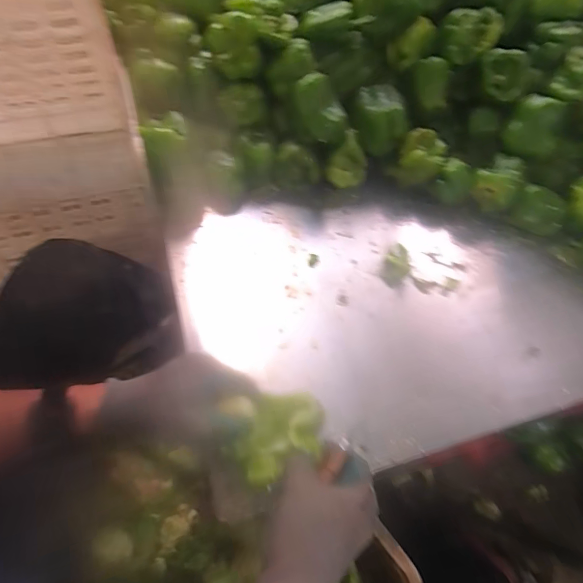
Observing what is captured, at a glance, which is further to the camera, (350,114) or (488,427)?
(350,114)

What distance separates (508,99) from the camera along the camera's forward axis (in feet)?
2.18

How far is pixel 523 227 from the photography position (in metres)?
0.68

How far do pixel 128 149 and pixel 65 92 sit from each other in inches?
3.85

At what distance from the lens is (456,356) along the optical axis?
0.53 metres

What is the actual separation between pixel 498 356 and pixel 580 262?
0.828 feet

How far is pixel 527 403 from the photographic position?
504 millimetres

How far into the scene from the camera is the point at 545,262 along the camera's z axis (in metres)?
0.66

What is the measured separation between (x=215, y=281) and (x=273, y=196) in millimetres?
199

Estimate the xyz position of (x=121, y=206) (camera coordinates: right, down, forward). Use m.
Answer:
(-0.257, -0.129, 0.600)

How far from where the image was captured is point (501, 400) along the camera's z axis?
499 millimetres

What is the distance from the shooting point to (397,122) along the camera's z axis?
2.118ft

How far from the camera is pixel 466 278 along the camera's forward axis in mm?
621

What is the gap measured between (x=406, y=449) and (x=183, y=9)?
27.94 inches

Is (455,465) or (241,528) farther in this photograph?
(455,465)

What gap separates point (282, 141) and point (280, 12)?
17.8 cm

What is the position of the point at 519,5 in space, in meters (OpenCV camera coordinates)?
(0.368, -0.461, 0.654)

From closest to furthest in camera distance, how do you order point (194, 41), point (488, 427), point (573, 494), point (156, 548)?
point (488, 427)
point (156, 548)
point (194, 41)
point (573, 494)

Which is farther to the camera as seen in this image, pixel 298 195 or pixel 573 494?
pixel 573 494

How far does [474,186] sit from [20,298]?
672mm

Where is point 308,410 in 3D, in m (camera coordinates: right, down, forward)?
(0.018, 0.128, 0.423)

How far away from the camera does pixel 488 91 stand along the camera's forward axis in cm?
66.8

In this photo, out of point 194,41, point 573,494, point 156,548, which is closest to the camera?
point 156,548
